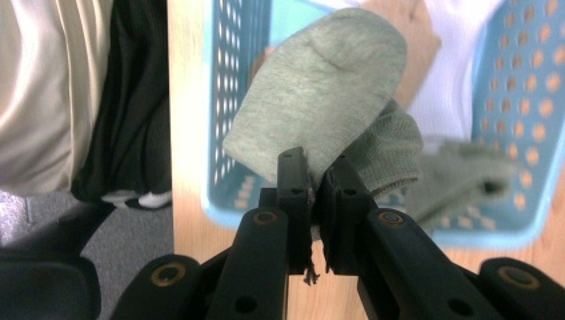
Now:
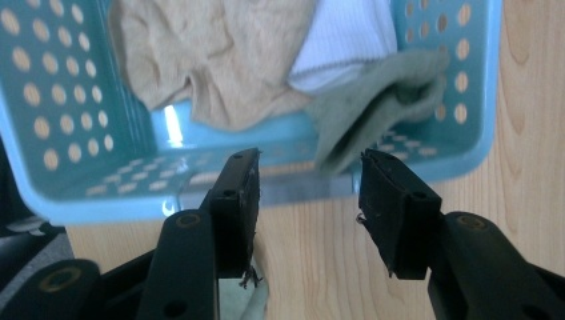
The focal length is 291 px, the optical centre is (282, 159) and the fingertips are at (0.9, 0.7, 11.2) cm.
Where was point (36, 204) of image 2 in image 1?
[209, 210]
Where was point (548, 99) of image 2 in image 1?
out of view
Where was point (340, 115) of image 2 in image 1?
[428, 185]
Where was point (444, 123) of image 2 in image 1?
[505, 203]
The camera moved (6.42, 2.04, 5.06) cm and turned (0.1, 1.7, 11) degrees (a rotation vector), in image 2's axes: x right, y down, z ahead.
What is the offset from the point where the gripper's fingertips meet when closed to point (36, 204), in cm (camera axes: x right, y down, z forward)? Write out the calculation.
In image 1: (209, 210)
Lens distortion: small
Corrected for the turn = (209, 210) rotated by (-0.1, -1.7, -11) degrees = (211, 225)
Disparity in x = 211 - 36 = 175 px
Pixels from centre = 211 - 282 = -71 px
Depth = (focal length · move right - pixels from centre · move ahead) / disparity = (291 · 6.42 - (-71) · 5.06) / 175 = (1868.22 - (-359.26)) / 175 = 2227.48 / 175 = 12.7 cm
Right of the camera = (x - centre x) · depth / focal length = (36 - 282) · 12.7 / 291 = -10.7 cm
Down from the camera = (y - centre y) · depth / focal length = (204 - 159) · 12.7 / 291 = 2.0 cm
Offset = (right, down, depth) - fingertips = (-10.7, 2.0, 12.7) - (0.9, 0.7, 11.2) = (-11.6, 1.3, 1.5) cm
Is that point where the fingertips would close? no
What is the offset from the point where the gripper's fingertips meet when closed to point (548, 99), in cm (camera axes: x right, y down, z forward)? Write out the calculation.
In image 1: out of view, so can't triangulate
Depth ≈ 21.5 cm
Right of the camera ≈ 19.9 cm
Down from the camera ≈ -4.5 cm
Offset = (right, down, depth) - fingertips = (19.9, -4.5, 21.5) - (0.9, 0.7, 11.2) = (19.0, -5.2, 10.3) cm
Is that point where the fingertips would close? no
